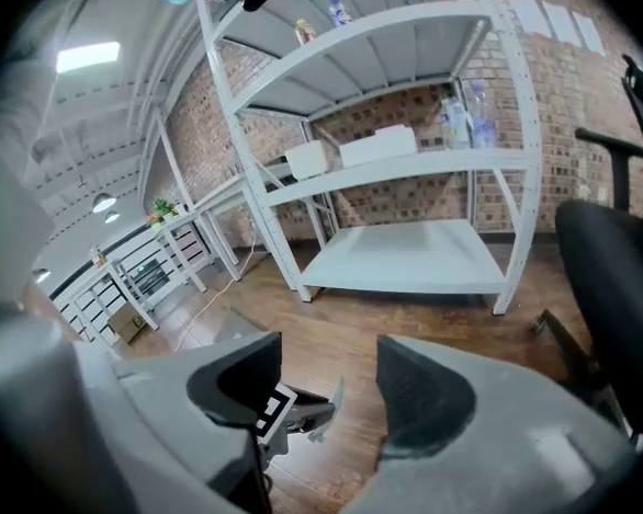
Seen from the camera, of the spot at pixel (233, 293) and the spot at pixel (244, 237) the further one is the spot at pixel (244, 237).
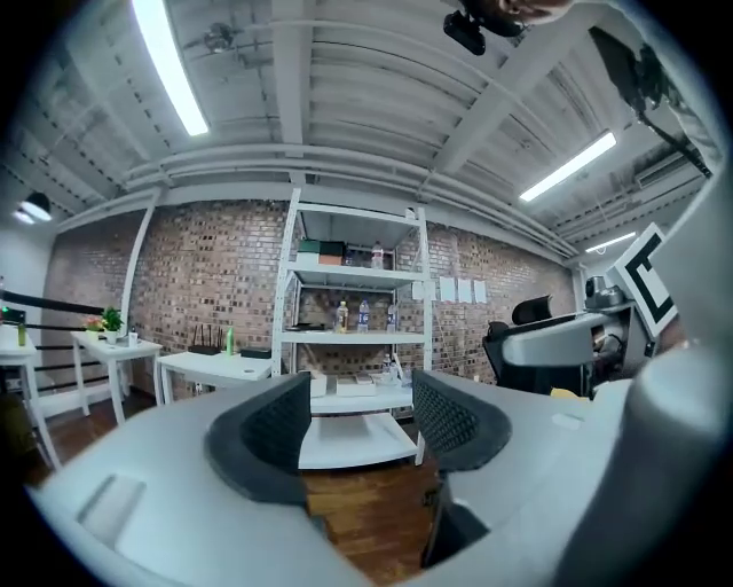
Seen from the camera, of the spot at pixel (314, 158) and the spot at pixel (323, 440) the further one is the spot at pixel (314, 158).
